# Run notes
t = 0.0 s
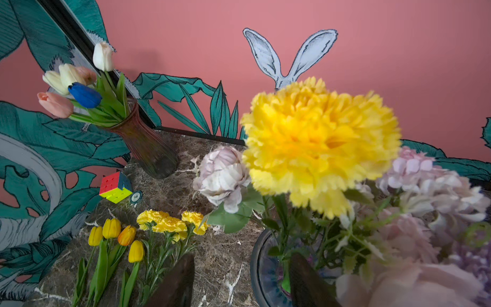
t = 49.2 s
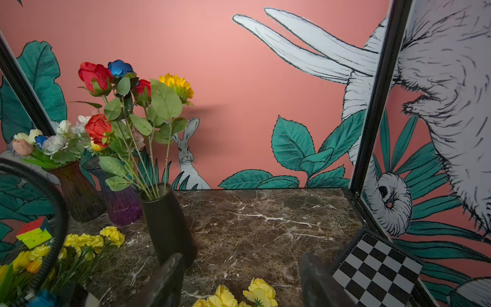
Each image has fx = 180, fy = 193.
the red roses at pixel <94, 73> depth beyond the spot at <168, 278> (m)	0.281
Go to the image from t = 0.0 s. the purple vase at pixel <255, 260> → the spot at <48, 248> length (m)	0.643
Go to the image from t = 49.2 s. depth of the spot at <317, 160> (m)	0.698
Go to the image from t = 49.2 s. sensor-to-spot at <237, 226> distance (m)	0.563
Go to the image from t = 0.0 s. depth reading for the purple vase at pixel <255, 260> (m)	0.189
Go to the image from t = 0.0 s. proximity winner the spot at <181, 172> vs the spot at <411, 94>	spot at <411, 94>
